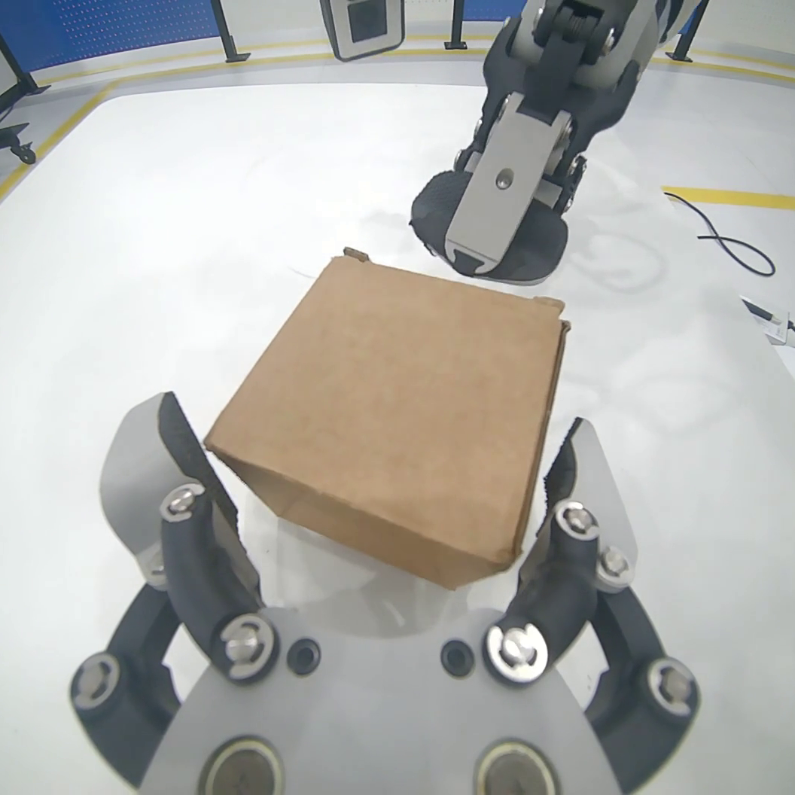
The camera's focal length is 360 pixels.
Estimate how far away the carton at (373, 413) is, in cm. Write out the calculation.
Real size ≈ 8.2 cm
Endpoints: (243, 383), (541, 453)
Size in pixels = sqrt((541 - 243)^2 + (453 - 383)^2) = 306 px
Depth = focal length * real size / size in pixels = 360 * 8.2 / 306 = 9.6 cm
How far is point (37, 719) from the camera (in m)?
0.117
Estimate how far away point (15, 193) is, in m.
0.303
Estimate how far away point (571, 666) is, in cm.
13.2
